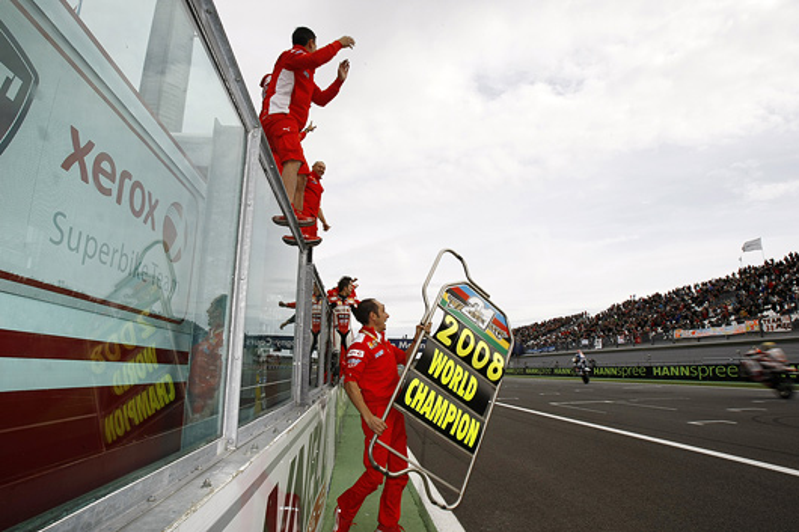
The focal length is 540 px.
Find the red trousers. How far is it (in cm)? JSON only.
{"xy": [376, 476], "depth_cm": 400.1}
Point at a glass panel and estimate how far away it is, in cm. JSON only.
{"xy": [269, 314], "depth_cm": 304.6}
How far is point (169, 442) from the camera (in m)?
1.900
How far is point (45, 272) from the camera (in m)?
1.536
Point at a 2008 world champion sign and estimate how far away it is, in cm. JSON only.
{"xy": [454, 374], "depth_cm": 317.6}
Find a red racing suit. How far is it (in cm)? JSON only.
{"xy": [377, 395], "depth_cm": 436.3}
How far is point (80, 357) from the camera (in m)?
1.642
